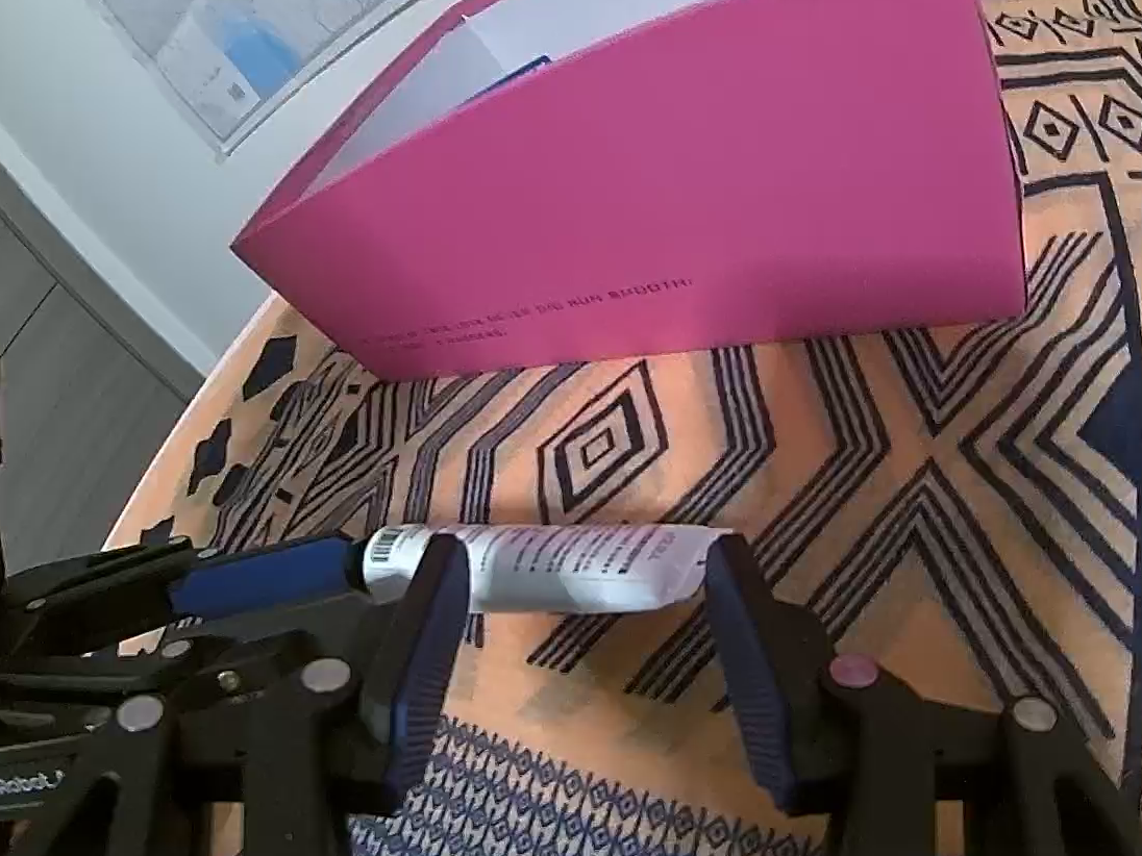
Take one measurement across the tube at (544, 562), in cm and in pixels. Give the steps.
True size ~ 2.0 cm
Edges: (544, 526), (544, 614)
Size in the image = 614 - 526 = 88 px
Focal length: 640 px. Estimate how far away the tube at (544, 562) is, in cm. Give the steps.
Distance = focal length * true size / size in the image = 640 * 2.0 / 88 = 14.5 cm
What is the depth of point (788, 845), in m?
0.098
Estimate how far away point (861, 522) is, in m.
0.137
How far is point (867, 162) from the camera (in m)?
0.126
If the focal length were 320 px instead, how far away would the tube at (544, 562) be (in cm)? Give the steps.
Distance = focal length * true size / size in the image = 320 * 2.0 / 88 = 7.3 cm
